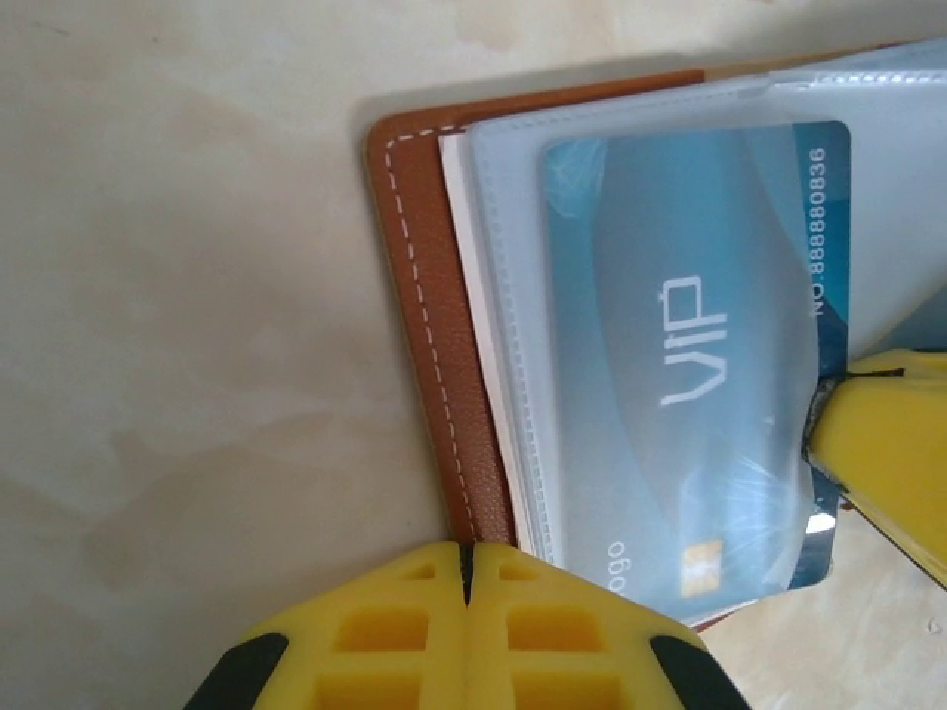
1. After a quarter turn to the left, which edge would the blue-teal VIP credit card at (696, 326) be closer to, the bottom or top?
Top.
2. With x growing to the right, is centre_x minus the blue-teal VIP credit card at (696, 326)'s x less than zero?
Yes.
